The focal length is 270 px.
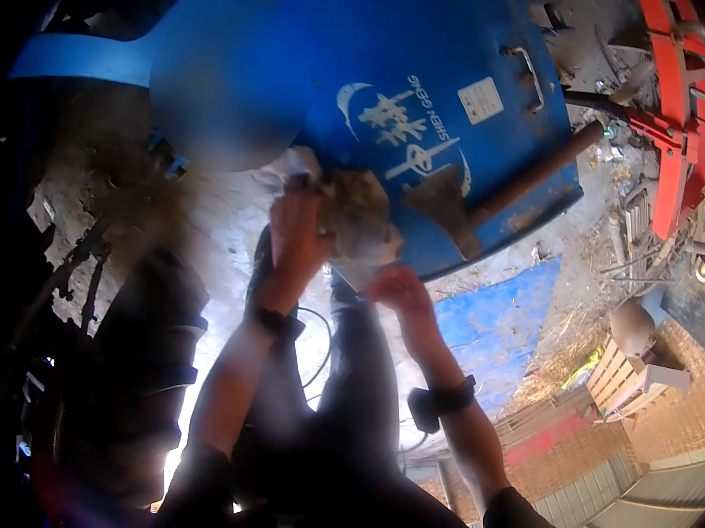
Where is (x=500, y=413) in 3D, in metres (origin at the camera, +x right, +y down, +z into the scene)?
(2.290, 2.385, 3.339)

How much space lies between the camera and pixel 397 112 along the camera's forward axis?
12.04 inches

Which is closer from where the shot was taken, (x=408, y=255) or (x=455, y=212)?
(x=455, y=212)

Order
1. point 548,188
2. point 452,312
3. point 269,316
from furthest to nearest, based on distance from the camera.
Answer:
point 452,312 → point 548,188 → point 269,316

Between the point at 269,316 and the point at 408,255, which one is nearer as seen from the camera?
the point at 269,316

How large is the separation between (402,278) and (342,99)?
24.5cm

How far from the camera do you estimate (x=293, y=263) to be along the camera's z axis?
0.367 meters

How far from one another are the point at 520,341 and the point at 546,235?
42.73 inches

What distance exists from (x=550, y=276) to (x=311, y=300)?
1449mm

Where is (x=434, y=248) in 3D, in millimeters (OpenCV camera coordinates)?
(140, -27, 449)

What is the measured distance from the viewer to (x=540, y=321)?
67.22 inches

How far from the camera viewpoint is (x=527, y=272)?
51.70 inches

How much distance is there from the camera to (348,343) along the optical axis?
702mm

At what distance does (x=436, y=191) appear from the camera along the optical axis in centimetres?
36.5

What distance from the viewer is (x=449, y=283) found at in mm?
1266

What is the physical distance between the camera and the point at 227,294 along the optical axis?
121.3 centimetres

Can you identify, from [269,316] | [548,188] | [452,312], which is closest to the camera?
[269,316]

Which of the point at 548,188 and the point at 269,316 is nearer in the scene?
the point at 269,316

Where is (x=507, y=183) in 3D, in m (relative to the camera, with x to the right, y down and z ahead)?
(0.238, -0.127, 0.359)

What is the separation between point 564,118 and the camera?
29.7 cm

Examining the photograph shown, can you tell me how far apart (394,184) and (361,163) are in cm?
6.0

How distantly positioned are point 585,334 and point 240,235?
11.399 ft

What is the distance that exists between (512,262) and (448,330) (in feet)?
1.769
